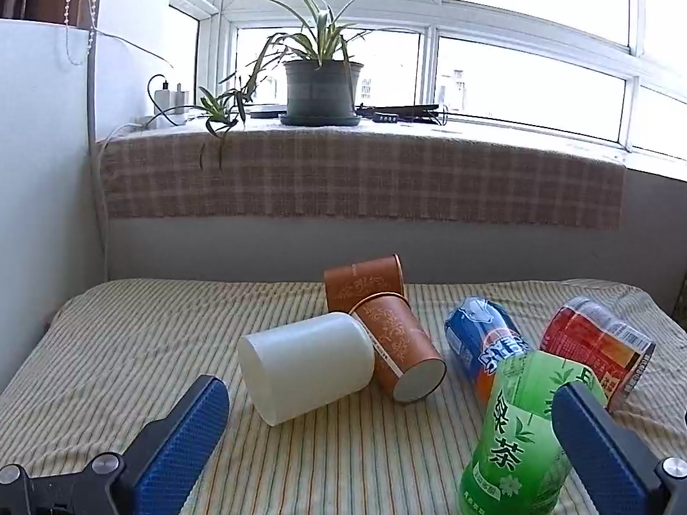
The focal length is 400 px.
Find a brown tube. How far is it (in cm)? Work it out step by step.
Pixel: (347, 285)
Edges: (325, 293), (402, 276)
Size in the image = √((402 - 325)² + (293 - 276)²) = 79 px
Real size ≈ 8.5 cm
Distance from the camera = focal length × real size / size in the image = 400 × 8.5 / 79 = 43.0 cm
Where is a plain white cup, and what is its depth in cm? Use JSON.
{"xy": [297, 367], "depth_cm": 27.3}
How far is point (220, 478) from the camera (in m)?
0.235
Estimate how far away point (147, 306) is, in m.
0.424
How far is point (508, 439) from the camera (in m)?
0.174
